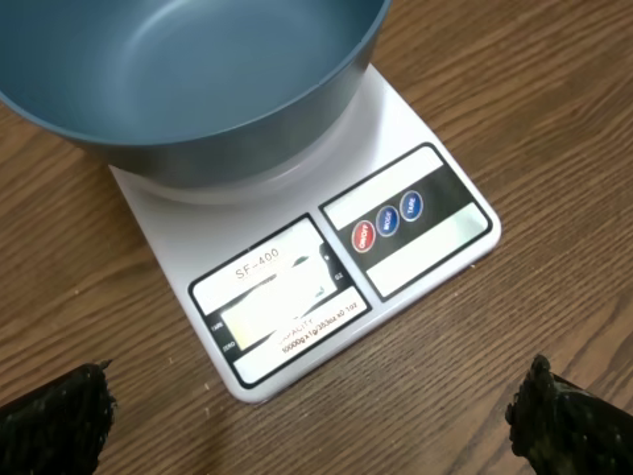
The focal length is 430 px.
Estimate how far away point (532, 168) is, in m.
0.236
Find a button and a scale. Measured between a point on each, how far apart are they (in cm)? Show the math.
Button: pixel (364, 230), depth ≈ 20.7 cm
Scale: pixel (300, 251), depth ≈ 20.4 cm
Offset across the image ≈ 3.3 cm
Depth offset = 20.7 − 20.4 = 0.3 cm
Distance = √(offset across the image² + depth offset²) = √(3.3² + 0.3²) = 3.3 cm
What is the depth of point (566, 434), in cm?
8.0
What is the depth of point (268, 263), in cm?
20.2
